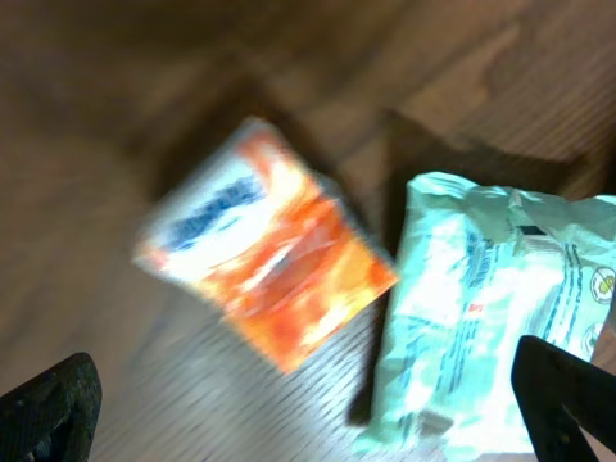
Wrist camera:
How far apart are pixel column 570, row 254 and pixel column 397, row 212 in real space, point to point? approximately 63 millimetres
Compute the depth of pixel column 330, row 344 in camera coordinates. approximately 185 millimetres
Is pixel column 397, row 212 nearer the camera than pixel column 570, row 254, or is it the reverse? pixel column 570, row 254
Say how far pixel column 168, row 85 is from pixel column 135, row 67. approximately 13 millimetres
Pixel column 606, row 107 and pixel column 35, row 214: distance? approximately 232 millimetres
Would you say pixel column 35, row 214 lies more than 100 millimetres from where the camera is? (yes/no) yes
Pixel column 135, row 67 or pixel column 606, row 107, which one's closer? pixel column 135, row 67
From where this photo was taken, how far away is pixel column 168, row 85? approximately 147 millimetres
